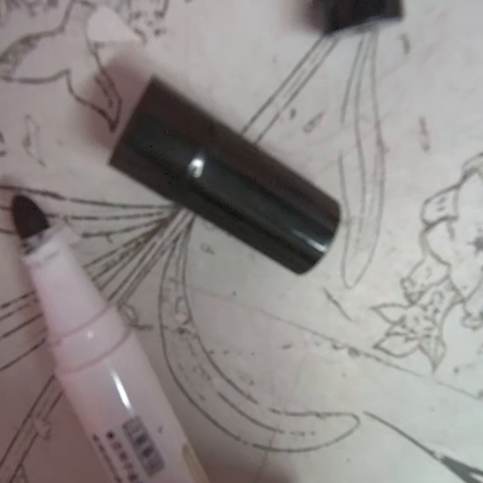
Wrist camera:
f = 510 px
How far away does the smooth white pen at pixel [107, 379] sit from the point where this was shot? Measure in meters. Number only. 0.077
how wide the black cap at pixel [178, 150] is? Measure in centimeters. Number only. 1.2
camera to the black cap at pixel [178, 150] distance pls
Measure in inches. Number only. 2.8
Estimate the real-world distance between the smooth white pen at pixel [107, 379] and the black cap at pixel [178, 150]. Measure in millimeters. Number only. 34
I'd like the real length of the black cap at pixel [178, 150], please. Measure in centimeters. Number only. 3.3
